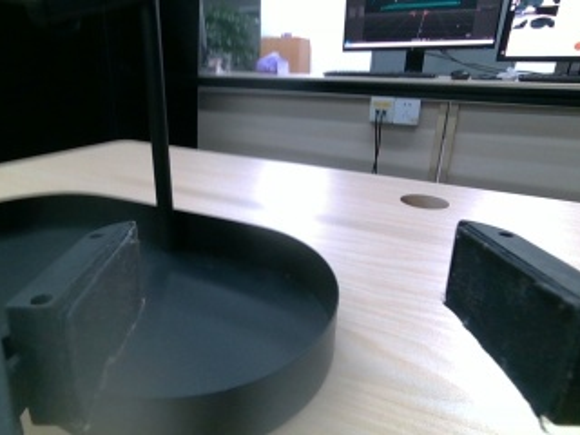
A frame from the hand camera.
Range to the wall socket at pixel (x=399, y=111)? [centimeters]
140.1 cm

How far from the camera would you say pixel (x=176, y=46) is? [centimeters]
151.4 cm

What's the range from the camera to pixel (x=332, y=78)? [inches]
54.2 in

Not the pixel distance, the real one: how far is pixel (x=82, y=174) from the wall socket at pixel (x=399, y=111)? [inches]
45.2 in

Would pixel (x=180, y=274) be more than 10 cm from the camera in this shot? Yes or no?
yes

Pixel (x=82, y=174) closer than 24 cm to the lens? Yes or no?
no

